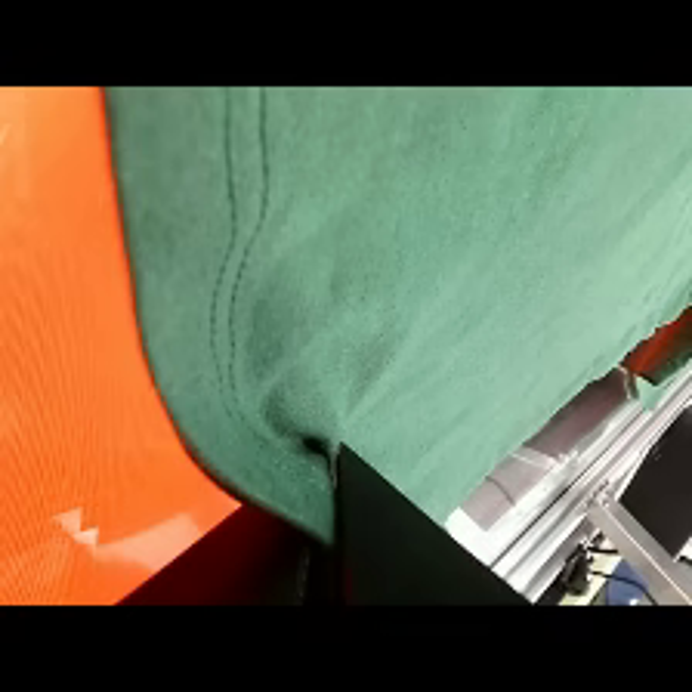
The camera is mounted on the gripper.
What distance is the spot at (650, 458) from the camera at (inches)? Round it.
28

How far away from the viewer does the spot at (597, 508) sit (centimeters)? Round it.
58

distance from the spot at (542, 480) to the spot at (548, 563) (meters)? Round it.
0.22

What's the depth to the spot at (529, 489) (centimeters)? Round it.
44

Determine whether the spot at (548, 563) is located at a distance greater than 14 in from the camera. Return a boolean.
True

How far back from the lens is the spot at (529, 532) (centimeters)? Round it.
53

